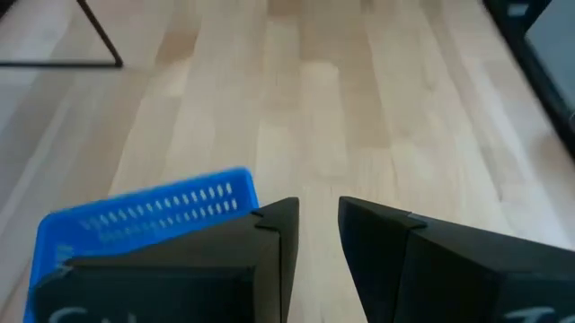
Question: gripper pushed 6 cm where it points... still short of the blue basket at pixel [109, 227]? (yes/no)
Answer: yes

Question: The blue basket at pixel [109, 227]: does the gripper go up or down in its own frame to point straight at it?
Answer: down

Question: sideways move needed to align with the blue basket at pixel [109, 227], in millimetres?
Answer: 152 mm left

